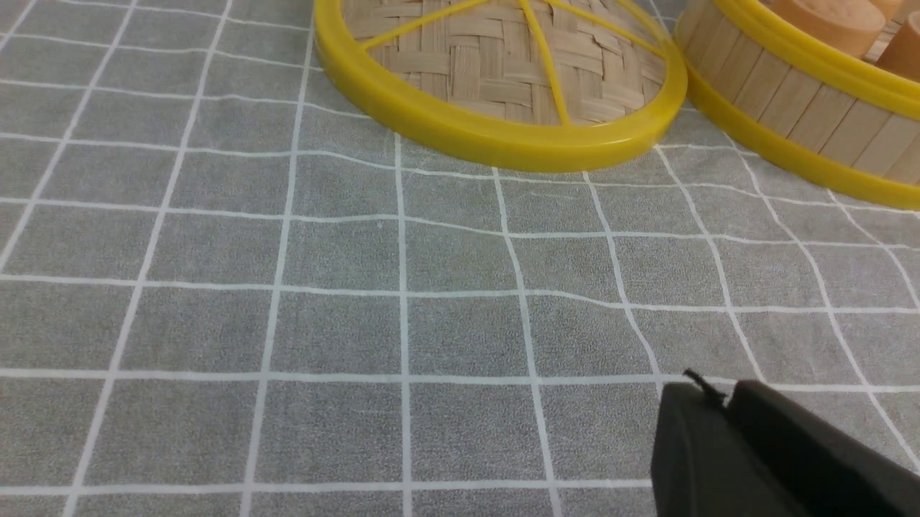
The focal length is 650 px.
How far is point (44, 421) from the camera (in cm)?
20.1
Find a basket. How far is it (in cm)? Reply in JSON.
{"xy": [797, 108], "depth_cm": 36.0}
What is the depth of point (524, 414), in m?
0.235
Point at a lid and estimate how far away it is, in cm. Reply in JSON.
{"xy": [496, 79], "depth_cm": 34.1}
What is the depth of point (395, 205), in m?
0.295
